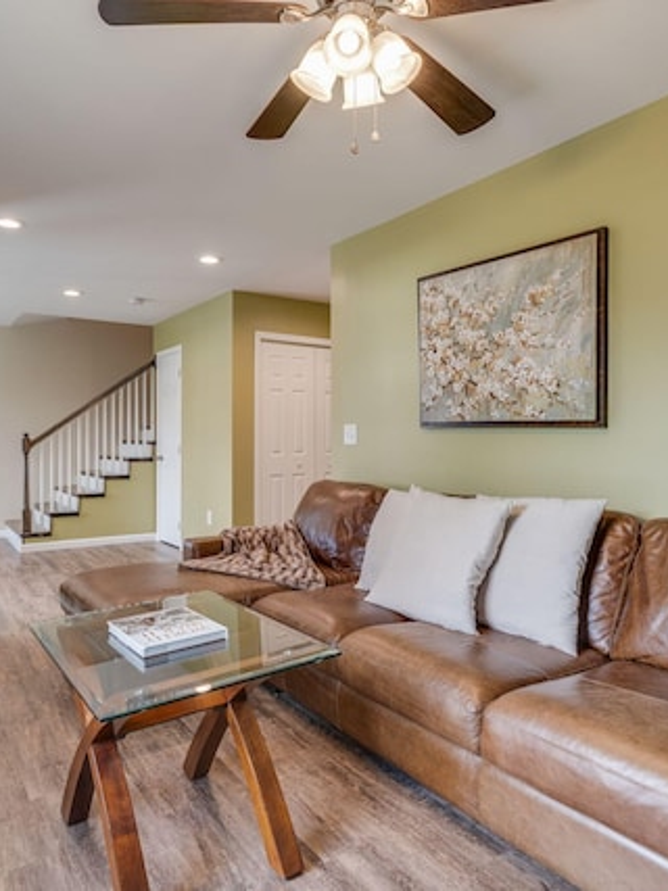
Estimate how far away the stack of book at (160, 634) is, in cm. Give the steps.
Edge pixels: (112, 646), (219, 622)
Real size ≈ 34.1 cm
Size in pixels = sqrt((219 - 112)^2 + (646 - 622)^2) = 110 px
Focal length ≈ 620 px
Distance = focal length * real size / size in pixels = 620 * 34.1 / 110 = 192.2 cm
